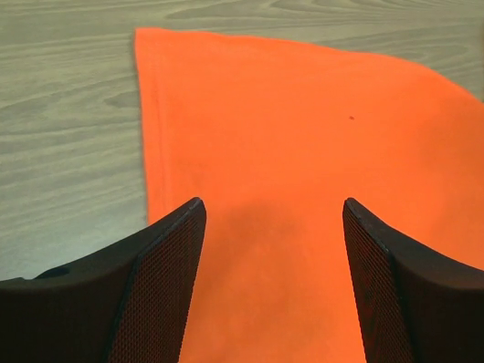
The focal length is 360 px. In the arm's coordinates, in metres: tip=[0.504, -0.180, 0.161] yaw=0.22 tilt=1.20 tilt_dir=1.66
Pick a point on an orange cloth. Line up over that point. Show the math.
Orange cloth: at (276, 129)
Spot straight below the gripper: (221, 236)
Offset right in the image ≈ 0.042 m
Offset up in the image ≈ 0.093 m
Image right, in the arm's axes = (cos(yaw), sin(yaw)) = (cos(0.22), sin(0.22)) = (0.976, 0.218)
Image up, in the arm's axes = (-sin(yaw), cos(yaw)) = (-0.218, 0.976)
Move = offset right * image right + offset up * image up = 0.042 * (0.976, 0.218) + 0.093 * (-0.218, 0.976) = (0.021, 0.100) m
New position = tip + move = (0.504, -0.180) + (0.021, 0.100) = (0.525, -0.080) m
Distance to move = sqrt(0.021^2 + 0.100^2) = 0.102 m
Lined up before moving (within 0.02 m)? 0.102 >= 0.02, so no
